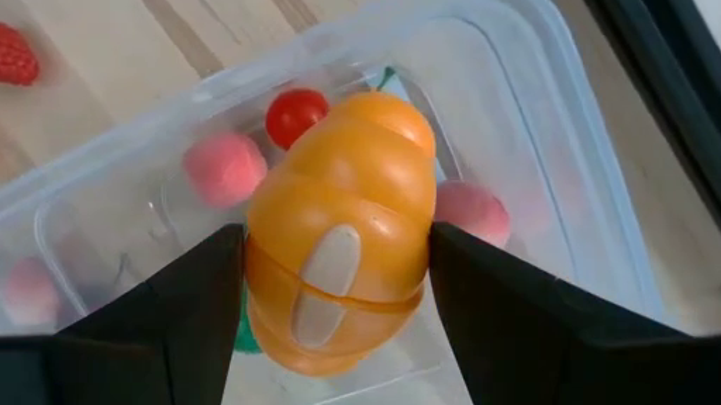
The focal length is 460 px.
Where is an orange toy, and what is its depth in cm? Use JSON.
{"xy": [341, 207], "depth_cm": 8.9}
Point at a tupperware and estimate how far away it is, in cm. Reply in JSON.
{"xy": [103, 214], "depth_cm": 21.7}
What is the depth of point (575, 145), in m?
0.19
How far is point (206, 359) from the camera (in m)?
0.07
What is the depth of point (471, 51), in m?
0.18
